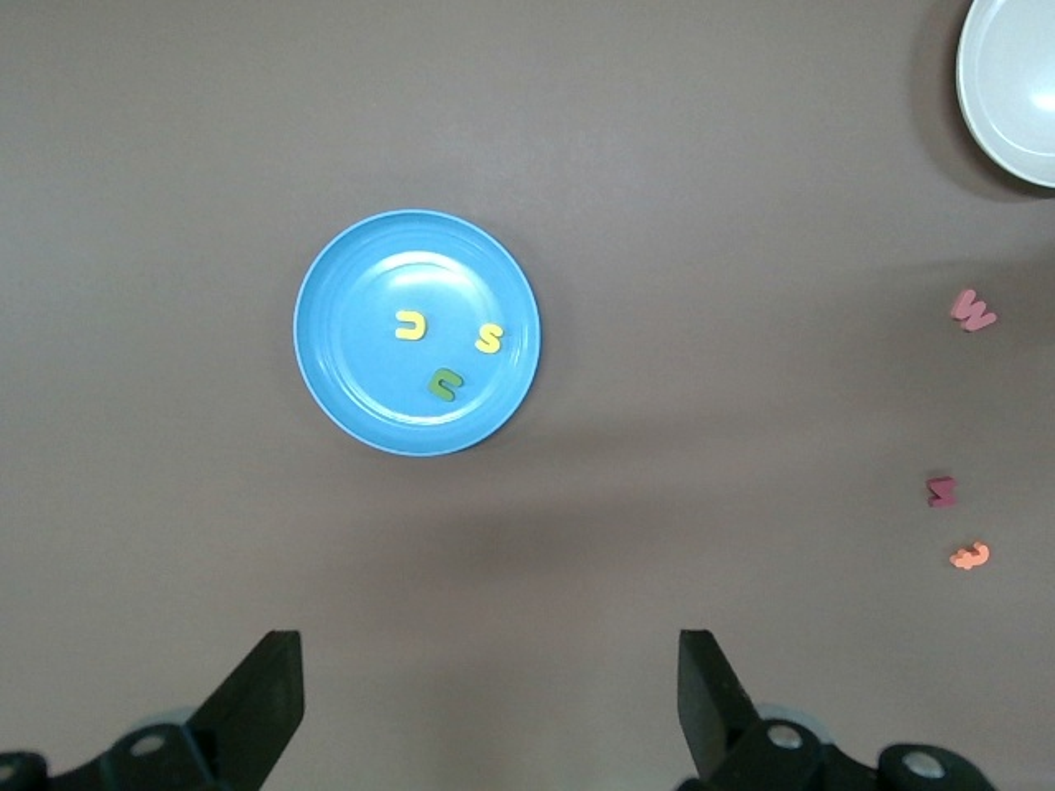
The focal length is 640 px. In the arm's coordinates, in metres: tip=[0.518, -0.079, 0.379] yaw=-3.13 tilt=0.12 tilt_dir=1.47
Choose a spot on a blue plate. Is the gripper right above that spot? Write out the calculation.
Blue plate: at (416, 320)
Going straight down, the gripper lands at: (525, 388)
Offset right in the picture ≈ -0.088 m
Offset up in the picture ≈ 0.056 m
Picture right, in the arm's axes = (cos(yaw), sin(yaw)) = (cos(-3.13), sin(-3.13)) = (-1.000, -0.012)
Picture up, in the arm's axes = (-sin(yaw), cos(yaw)) = (0.012, -1.000)
Move = offset right · picture right + offset up · picture up = -0.088 · (-1.000, -0.012) + 0.056 · (0.012, -1.000) = (0.089, -0.055) m
Goal = tip + move = (0.518, -0.079) + (0.089, -0.055) = (0.607, -0.134) m
Length of the move = √(0.089² + (-0.055)²) = 0.105 m
Lined up (within 0.02 m)? 0.105 ≥ 0.02, so no
